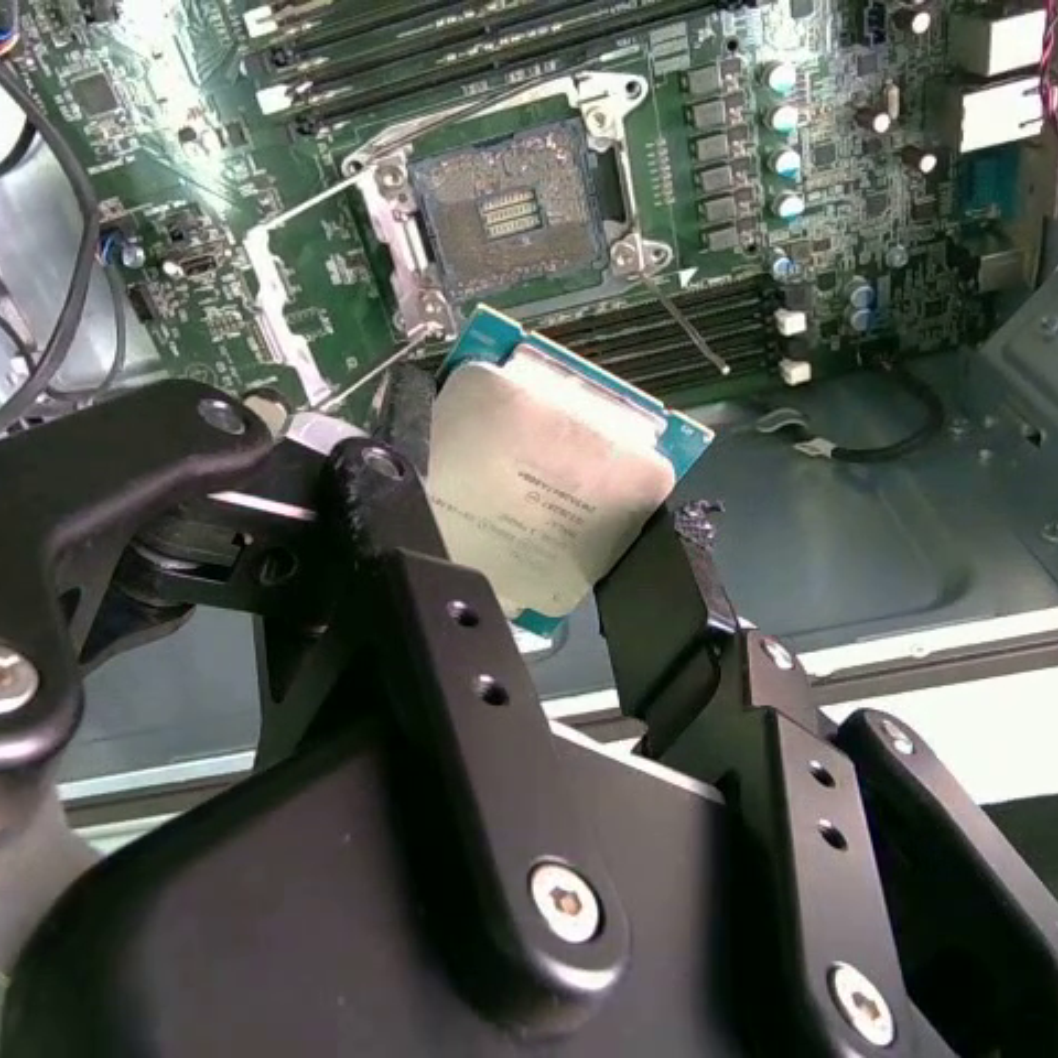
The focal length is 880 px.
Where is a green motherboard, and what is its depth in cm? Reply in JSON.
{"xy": [329, 175], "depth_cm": 29.5}
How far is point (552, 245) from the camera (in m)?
0.305
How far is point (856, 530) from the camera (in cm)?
26.7
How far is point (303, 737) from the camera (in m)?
0.096
